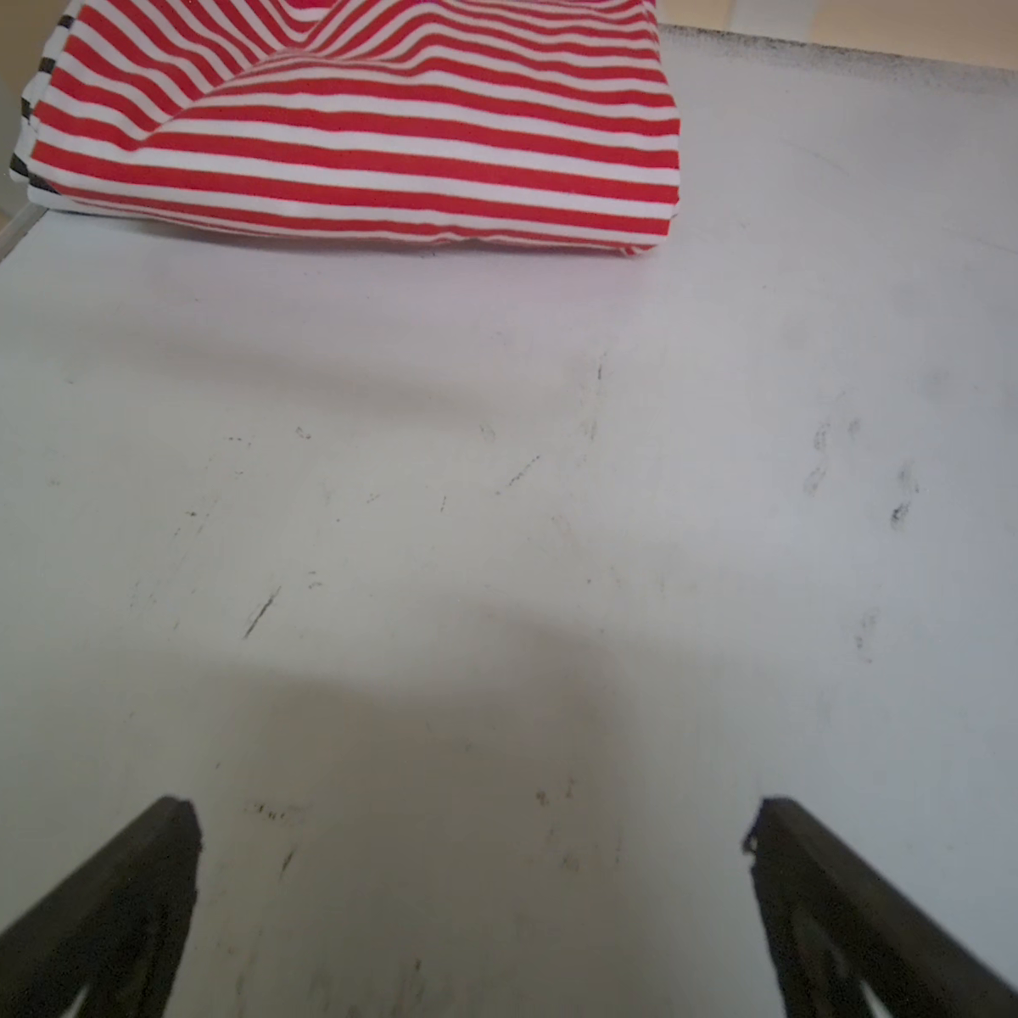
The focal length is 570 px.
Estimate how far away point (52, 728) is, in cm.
14.4
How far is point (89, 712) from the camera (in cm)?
14.6
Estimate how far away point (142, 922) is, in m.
0.080
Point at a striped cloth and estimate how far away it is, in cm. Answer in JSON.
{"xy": [425, 121], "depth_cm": 19.9}
